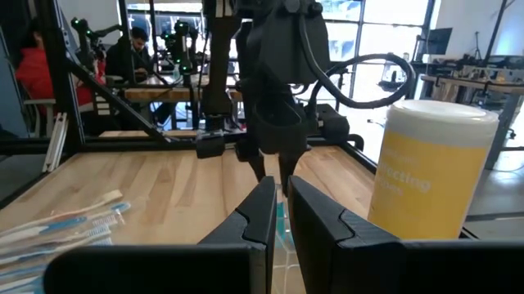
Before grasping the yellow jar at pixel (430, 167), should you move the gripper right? yes
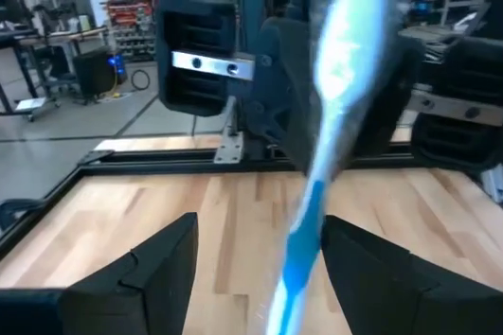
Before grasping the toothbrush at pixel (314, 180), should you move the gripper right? yes
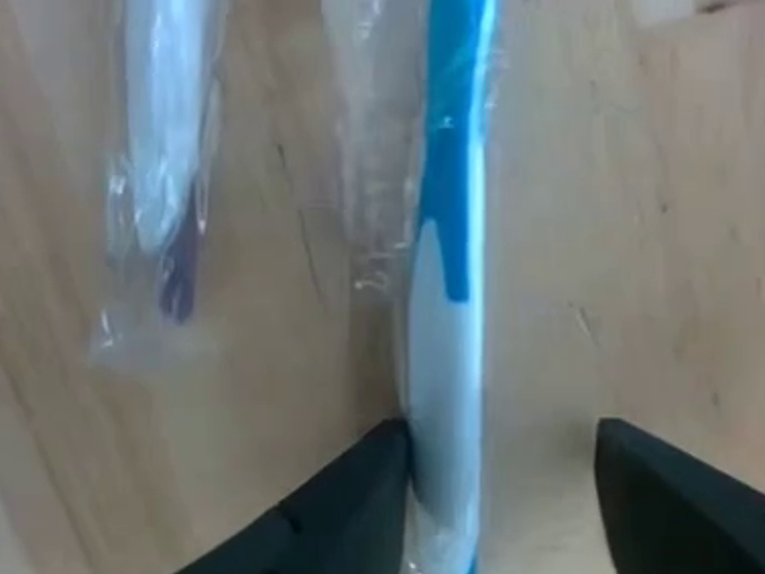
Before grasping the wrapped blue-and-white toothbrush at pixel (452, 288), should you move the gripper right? no
